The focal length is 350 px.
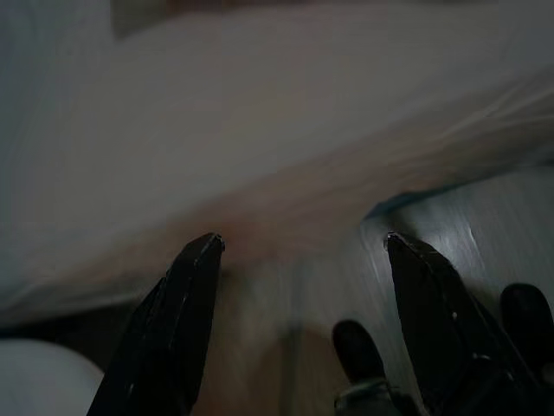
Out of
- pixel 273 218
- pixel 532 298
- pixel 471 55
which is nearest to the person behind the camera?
pixel 471 55

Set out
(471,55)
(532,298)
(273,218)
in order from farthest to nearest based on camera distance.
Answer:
(532,298) > (273,218) > (471,55)

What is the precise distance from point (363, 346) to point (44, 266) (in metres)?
0.532

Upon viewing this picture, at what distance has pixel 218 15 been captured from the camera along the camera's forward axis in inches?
11.75

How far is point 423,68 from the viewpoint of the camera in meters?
0.256

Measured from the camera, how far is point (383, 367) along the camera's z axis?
2.095 ft

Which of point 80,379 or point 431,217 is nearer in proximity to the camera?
point 80,379

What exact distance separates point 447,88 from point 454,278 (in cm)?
21.7

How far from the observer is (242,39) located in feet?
0.950

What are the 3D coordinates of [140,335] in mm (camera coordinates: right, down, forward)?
(-28, 26, 70)

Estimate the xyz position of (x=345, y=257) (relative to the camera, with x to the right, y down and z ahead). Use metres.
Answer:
(0.128, 0.100, 0.688)

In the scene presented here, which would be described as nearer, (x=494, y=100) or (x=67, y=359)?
(x=494, y=100)

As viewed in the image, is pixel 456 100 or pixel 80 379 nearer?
pixel 456 100

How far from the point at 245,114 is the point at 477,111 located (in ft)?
0.575

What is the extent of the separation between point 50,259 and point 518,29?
0.411 meters

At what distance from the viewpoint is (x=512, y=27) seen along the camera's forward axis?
9.64 inches

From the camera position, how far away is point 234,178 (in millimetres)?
281

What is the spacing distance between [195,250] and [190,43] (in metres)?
0.260

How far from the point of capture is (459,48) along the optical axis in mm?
252

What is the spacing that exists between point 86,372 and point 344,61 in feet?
1.283

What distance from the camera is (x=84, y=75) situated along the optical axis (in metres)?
0.321

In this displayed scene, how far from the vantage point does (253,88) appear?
0.920ft

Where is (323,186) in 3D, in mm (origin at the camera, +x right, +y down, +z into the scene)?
(37, -17, 302)
